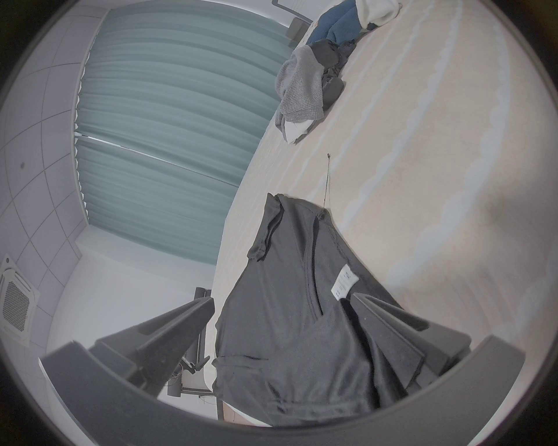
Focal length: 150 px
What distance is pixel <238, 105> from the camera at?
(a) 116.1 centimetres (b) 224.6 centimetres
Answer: (a)
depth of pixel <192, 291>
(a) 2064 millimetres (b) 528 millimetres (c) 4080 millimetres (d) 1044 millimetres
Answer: (a)
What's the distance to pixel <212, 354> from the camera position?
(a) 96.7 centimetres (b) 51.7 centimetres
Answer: (b)
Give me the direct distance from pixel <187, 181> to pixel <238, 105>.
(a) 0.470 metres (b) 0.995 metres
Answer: (b)
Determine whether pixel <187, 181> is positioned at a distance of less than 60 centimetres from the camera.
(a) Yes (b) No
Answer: (b)
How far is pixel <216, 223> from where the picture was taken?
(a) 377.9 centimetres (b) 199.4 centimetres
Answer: (b)
